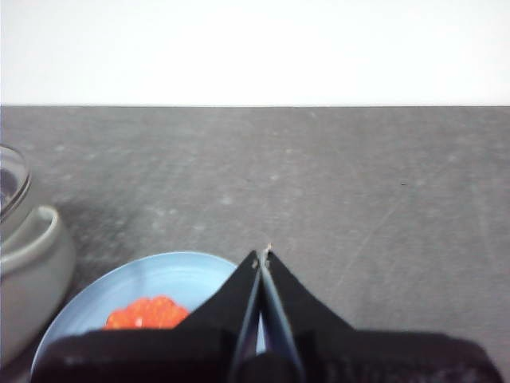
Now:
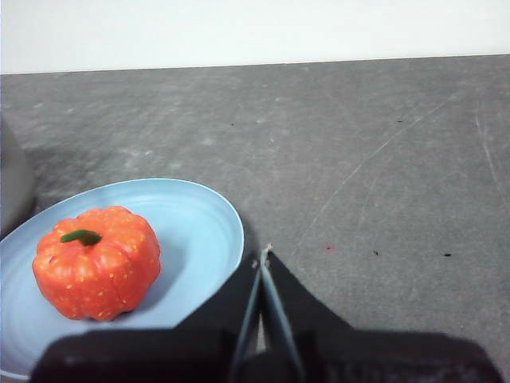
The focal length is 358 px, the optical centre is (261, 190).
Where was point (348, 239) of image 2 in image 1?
[362, 320]
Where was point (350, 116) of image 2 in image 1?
[357, 176]
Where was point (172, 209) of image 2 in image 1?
[202, 281]
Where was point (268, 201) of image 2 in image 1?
hidden
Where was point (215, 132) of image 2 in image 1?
[233, 189]
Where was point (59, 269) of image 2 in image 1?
hidden
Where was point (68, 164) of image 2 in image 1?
[99, 223]
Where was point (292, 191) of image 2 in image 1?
[308, 263]
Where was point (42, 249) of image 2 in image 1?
hidden
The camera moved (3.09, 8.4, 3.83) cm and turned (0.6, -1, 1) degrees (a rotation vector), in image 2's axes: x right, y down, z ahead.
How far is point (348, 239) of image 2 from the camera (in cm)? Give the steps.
Match in image 1: (362, 320)
Lens distortion: small
With the camera's turn undone = (362, 320) rotated by (-0.6, 1, -1) degrees = (371, 323)
Shift in y = 323 - 239 = 84 px
Pixels from centre = 323 - 190 = 133 px
Depth = (focal length * move down - pixels from centre * move ahead) / shift = (358 * 8.4 - 133 * 3.83) / 84 = (3007.2 - 509.39) / 84 = 2497.81 / 84 = 29.7 cm
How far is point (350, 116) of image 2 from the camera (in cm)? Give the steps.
Match in image 1: (357, 176)
Lens distortion: small
With the camera's turn undone = (357, 176) rotated by (-0.6, 1, -1) degrees = (363, 178)
Shift in y = 178 - 116 = 62 px
Pixels from centre = 178 - 190 = -12 px
Depth = (focal length * move down - pixels from centre * move ahead) / shift = (358 * 8.4 - (-12) * 3.83) / 62 = (3007.2 - (-45.96)) / 62 = 3053.16 / 62 = 49.2 cm
